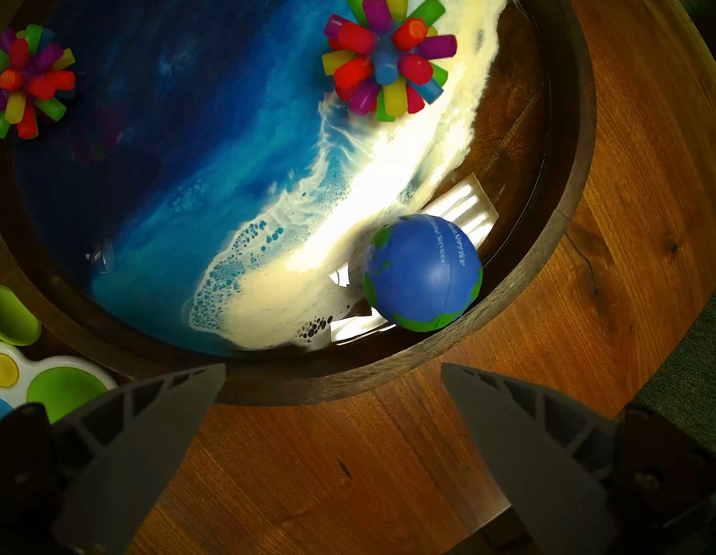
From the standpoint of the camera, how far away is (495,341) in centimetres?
24.4

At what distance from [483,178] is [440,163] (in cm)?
3.3

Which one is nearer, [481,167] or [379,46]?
[379,46]

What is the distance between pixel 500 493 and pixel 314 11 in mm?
403

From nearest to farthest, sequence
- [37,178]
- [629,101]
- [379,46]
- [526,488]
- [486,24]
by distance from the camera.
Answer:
[526,488]
[379,46]
[37,178]
[486,24]
[629,101]

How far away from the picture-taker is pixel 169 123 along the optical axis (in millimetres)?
187

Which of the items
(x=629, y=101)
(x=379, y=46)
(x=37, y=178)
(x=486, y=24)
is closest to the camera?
(x=379, y=46)

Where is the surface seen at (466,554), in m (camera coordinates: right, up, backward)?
(0.450, -1.107, -1.118)

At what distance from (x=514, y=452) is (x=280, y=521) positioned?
23.5 centimetres

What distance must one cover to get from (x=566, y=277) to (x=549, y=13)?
0.202 meters

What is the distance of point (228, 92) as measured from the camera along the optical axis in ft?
0.628

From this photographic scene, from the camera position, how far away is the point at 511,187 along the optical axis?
0.225 meters

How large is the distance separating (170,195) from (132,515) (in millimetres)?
183

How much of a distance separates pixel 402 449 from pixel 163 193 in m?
0.249

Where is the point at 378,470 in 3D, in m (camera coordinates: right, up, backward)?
(0.017, -0.149, -0.236)

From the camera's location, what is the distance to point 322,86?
200 millimetres

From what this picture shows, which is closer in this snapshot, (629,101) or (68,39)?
(68,39)

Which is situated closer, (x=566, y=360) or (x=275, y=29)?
(x=275, y=29)

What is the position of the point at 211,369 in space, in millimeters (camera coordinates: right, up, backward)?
(-48, -30, -99)

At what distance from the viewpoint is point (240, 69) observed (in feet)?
0.629

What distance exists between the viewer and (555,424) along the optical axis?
0.071 meters

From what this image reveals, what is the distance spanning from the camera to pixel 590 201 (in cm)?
25.0

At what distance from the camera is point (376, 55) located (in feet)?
0.498
